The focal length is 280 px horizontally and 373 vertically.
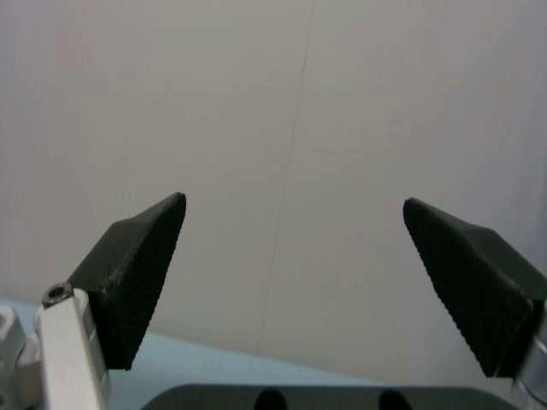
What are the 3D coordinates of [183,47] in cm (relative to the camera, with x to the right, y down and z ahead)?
(-18.2, -24.8, 57.6)

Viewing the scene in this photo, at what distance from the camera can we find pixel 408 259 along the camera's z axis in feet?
2.236

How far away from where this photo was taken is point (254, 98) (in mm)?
609

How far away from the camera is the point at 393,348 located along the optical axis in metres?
0.683

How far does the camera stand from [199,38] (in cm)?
58.2

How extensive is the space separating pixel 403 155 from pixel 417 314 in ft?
0.983

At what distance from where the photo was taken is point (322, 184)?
2.113 ft

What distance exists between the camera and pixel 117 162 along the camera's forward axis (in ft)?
1.827

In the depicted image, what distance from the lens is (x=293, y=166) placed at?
63.7cm

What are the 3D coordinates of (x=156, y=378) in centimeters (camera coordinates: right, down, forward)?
(-21.7, 24.6, 52.6)

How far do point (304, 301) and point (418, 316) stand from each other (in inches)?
11.66

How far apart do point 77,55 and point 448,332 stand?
965mm

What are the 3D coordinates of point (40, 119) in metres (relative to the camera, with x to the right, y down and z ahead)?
(-0.444, -0.127, 0.532)

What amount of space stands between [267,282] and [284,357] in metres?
0.133

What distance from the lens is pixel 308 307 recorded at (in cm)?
64.9

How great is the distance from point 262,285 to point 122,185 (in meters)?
0.334

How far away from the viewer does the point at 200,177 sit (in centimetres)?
59.6

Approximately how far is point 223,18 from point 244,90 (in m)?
0.122
